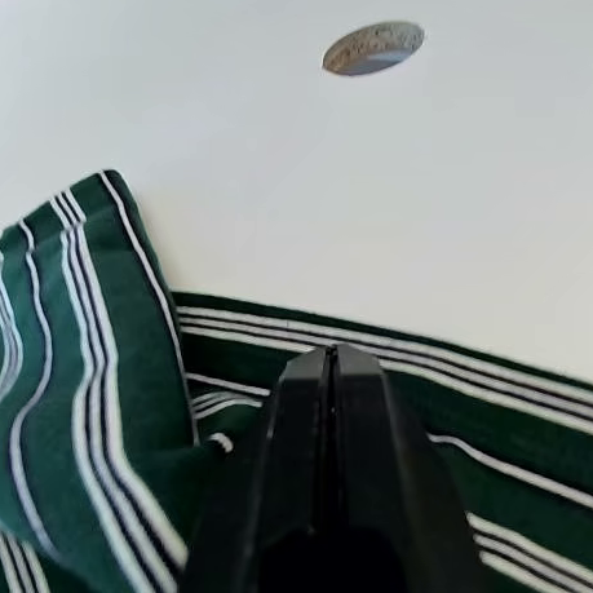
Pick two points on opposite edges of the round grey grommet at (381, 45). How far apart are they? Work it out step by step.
True size ≈ 5.7 cm
Opposite edges: (322, 65), (425, 31)
Size in pixels = √((425 − 322)² + (65 − 31)²) = 108 px
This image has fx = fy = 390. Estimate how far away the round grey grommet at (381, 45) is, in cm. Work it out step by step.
Distance = focal length × true size / size in pixels = 390 × 5.7 / 108 = 20.6 cm
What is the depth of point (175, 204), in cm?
17.9
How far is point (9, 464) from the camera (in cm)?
8.9
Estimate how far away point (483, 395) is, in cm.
9.3
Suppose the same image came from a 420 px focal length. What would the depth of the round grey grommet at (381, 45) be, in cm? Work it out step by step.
Distance = focal length × true size / size in pixels = 420 × 5.7 / 108 = 22.2 cm
